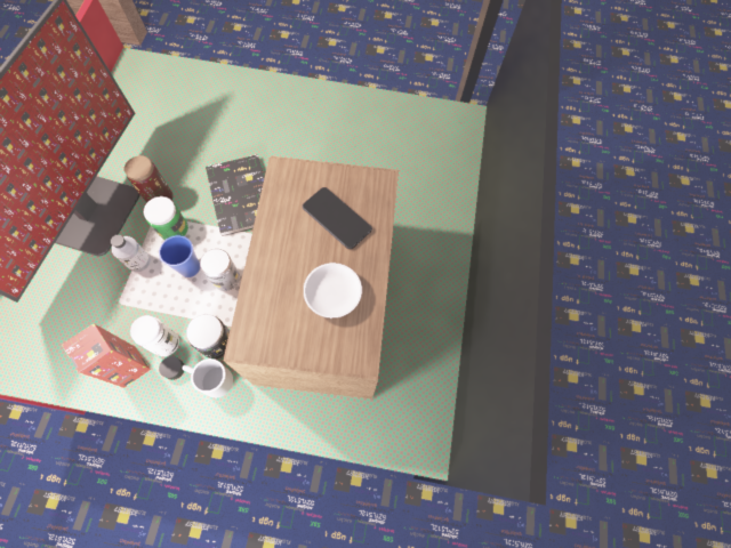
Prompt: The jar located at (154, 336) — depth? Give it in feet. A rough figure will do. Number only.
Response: 3

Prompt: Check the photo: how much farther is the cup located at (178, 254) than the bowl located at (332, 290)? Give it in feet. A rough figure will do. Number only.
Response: 1

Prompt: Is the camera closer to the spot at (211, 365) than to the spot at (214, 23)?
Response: yes

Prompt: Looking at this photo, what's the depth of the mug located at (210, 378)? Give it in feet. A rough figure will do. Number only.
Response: 4

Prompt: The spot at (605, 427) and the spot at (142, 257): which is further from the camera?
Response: spot at (605, 427)

